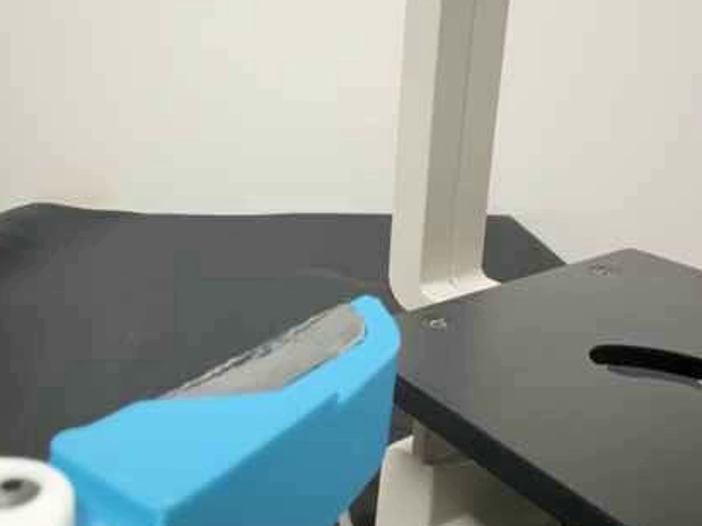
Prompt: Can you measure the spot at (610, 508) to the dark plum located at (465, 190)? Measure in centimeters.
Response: not found

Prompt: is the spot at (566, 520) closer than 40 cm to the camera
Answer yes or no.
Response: yes

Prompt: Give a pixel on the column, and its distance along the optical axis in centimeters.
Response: (447, 72), 31.0 cm

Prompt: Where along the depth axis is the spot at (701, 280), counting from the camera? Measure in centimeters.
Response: 34.8 cm

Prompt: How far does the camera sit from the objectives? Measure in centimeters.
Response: not in this picture

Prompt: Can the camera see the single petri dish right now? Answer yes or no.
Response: no

